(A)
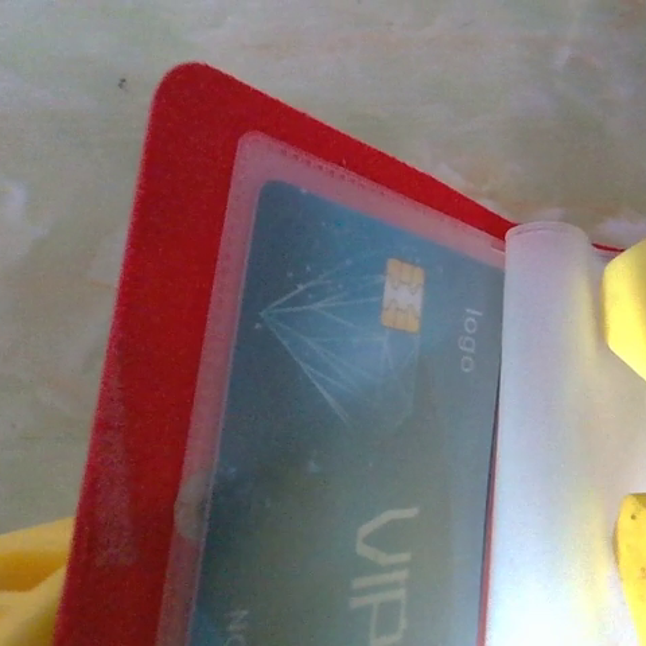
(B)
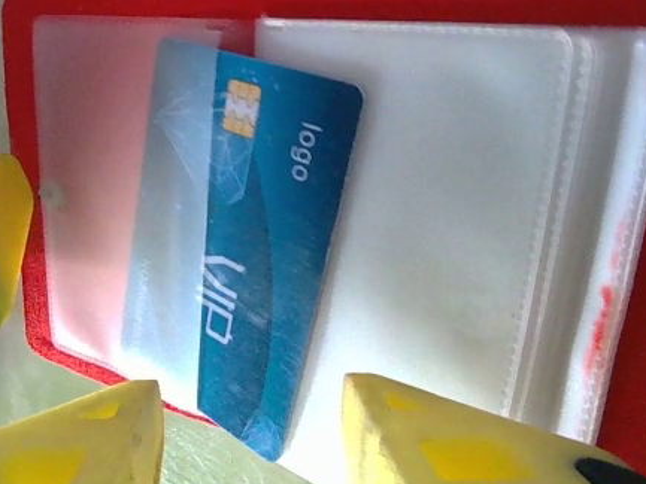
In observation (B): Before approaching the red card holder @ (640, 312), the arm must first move 5.8 centimetres to the right and 1.8 centimetres up.
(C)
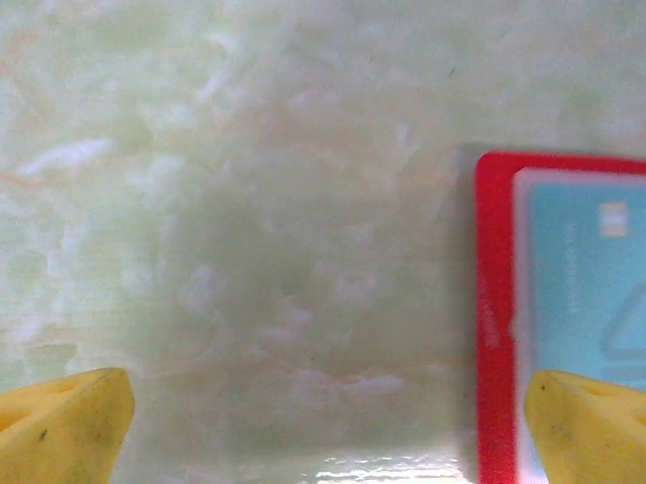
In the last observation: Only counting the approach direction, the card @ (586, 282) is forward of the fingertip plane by 3.2 centimetres.
